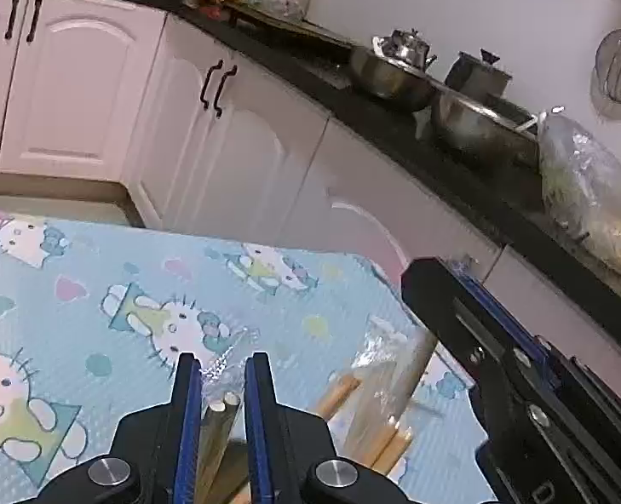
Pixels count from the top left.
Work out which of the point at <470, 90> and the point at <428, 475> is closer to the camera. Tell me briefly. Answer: The point at <428, 475>, it seems.
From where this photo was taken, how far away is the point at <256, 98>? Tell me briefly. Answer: Approximately 102.4 centimeters.
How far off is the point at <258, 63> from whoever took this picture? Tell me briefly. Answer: I'd say 100.3 centimeters.
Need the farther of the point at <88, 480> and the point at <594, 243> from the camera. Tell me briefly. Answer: It would be the point at <594, 243>.
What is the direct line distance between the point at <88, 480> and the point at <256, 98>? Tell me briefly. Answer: Just about 101.6 centimeters.
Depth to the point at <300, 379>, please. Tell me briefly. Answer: Estimated at 44.9 centimeters.
